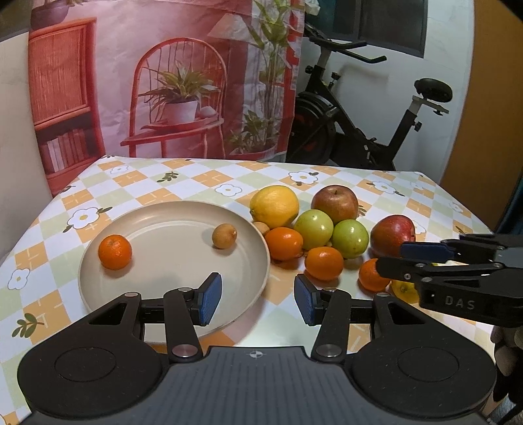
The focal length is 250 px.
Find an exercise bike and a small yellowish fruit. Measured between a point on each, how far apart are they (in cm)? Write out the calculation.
Exercise bike: at (314, 141), depth ~ 137.0 cm
Small yellowish fruit: at (224, 235), depth ~ 25.8 cm
Difference in the image plane ~ 61.7 cm
Depth difference = 137.0 - 25.8 = 111.2 cm
Distance = sqrt(difference in the image plane**2 + depth difference**2) = sqrt(61.7**2 + 111.2**2) = 127.2 cm
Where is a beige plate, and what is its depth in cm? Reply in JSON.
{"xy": [167, 235], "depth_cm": 27.7}
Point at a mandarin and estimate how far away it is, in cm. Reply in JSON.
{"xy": [115, 251], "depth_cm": 21.4}
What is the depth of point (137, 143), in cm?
74.0
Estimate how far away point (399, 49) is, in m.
1.047
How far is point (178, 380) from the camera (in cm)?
4.7
